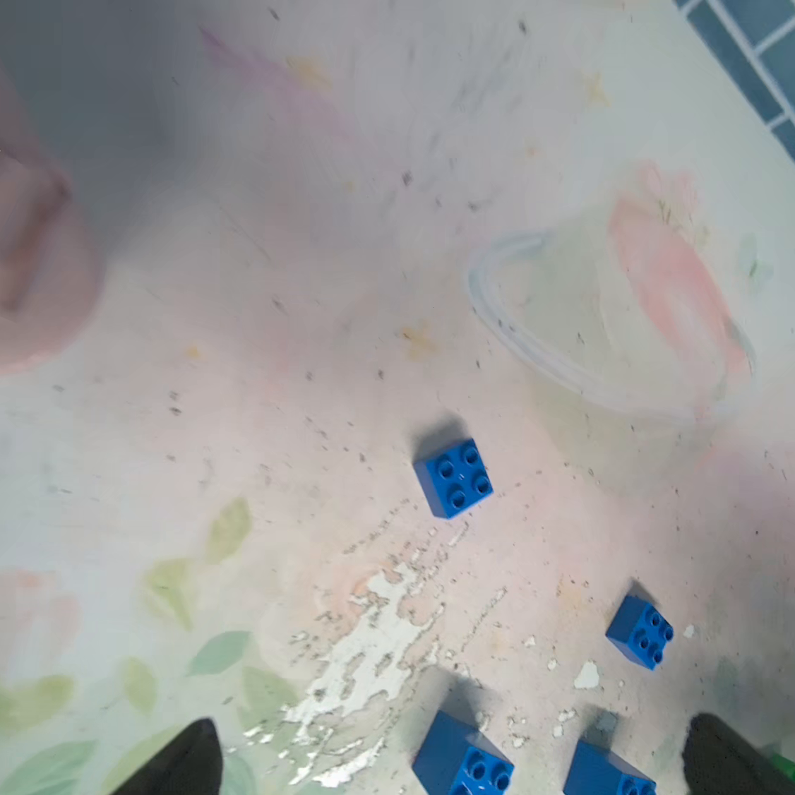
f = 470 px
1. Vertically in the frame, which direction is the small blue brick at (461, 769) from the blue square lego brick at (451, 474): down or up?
down
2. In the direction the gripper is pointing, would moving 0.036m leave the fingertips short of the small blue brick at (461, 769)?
yes
